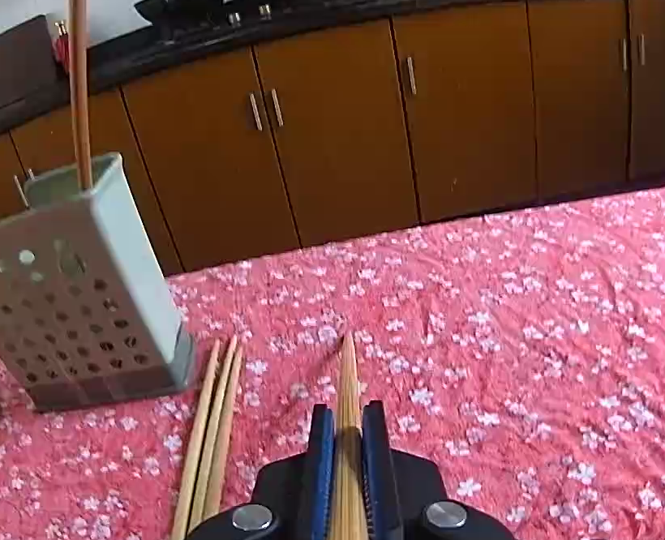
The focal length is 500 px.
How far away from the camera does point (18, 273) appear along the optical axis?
24.4cm

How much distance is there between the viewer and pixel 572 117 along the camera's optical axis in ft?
4.648

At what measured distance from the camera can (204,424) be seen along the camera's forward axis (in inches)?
10.64

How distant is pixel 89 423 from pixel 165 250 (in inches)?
49.86

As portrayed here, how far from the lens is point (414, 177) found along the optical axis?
1.478 m

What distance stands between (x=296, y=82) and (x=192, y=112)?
293 mm

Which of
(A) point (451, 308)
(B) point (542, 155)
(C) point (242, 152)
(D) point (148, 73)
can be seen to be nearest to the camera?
(A) point (451, 308)

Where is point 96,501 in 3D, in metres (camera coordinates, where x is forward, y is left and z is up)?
(0.234, 0.133, -0.126)

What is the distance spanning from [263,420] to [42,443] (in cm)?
15.9

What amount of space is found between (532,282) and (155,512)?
0.918 ft

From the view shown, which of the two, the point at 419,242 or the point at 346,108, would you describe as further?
the point at 346,108

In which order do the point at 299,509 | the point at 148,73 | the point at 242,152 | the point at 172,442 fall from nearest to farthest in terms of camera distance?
the point at 299,509 → the point at 172,442 → the point at 148,73 → the point at 242,152

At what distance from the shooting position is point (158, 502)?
9.09 inches

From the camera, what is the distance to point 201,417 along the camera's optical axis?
27.1cm

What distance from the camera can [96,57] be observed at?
160.8 cm

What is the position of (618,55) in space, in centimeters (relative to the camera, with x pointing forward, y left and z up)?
(131.0, -90.5, 70.1)

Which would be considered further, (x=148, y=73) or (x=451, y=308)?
(x=148, y=73)

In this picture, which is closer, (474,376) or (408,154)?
(474,376)

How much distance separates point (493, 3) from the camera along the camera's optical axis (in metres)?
1.218

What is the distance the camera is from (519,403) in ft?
0.806

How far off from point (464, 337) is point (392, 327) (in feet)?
0.158

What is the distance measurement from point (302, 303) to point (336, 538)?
0.932 feet

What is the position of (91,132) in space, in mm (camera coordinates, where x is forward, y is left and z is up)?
(1264, 682, 393)
